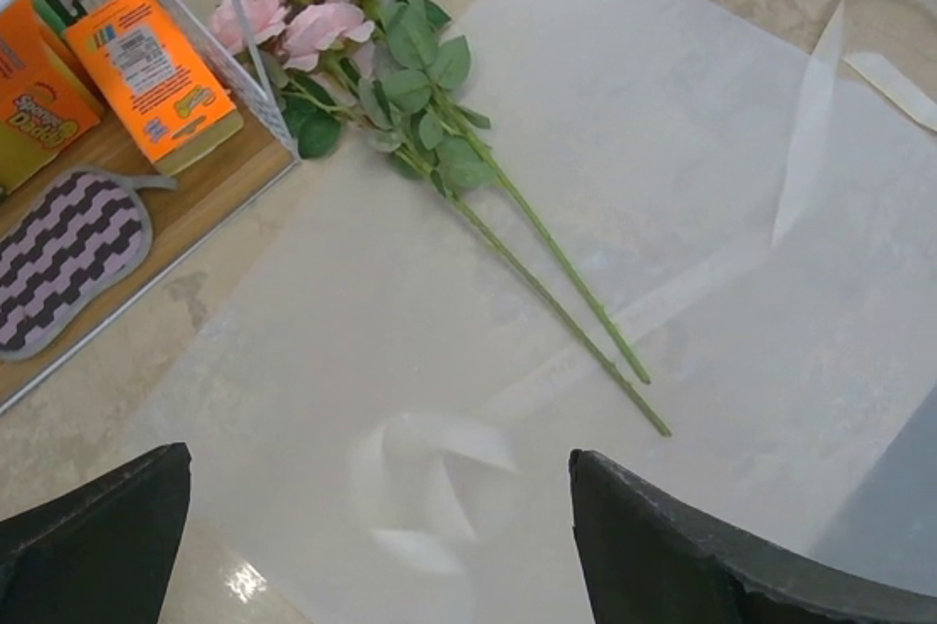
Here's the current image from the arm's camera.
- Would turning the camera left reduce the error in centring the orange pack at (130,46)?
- yes
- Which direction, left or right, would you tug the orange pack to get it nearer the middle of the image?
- right
